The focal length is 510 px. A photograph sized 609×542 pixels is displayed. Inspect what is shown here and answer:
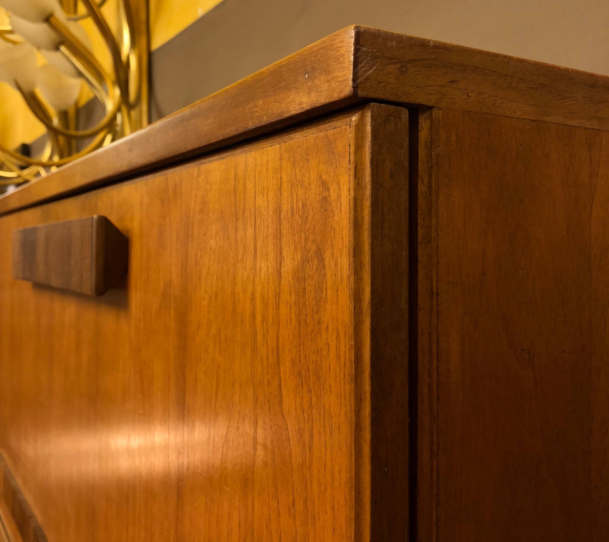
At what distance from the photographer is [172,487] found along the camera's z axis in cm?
31

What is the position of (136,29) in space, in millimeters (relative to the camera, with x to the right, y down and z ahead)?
(-361, -520, 1098)

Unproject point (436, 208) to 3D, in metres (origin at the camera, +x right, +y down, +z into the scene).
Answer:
(0.05, -0.02, 0.20)

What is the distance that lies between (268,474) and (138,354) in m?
0.15

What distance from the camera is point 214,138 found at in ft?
0.84

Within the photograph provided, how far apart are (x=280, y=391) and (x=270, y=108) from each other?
12 cm

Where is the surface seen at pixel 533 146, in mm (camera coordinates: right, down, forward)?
(104, -57, 233)

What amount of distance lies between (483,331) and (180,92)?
0.91 metres

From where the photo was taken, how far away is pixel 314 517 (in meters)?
0.21

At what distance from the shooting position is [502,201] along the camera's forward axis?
225mm

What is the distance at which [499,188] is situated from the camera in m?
0.22

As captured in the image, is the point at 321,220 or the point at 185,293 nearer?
the point at 321,220

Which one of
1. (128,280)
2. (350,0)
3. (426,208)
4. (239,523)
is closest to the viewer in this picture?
(426,208)

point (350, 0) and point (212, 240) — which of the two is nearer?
point (212, 240)

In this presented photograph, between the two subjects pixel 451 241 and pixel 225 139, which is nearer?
pixel 451 241

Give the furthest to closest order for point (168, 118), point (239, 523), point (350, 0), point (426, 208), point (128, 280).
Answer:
point (350, 0) → point (128, 280) → point (168, 118) → point (239, 523) → point (426, 208)

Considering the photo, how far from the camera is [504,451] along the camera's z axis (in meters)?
0.23

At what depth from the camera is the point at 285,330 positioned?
221 mm

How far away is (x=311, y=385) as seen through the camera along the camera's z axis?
209 millimetres

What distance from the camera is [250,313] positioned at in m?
0.24

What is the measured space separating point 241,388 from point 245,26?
2.35ft

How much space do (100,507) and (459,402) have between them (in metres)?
0.31

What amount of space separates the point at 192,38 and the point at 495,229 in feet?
2.86
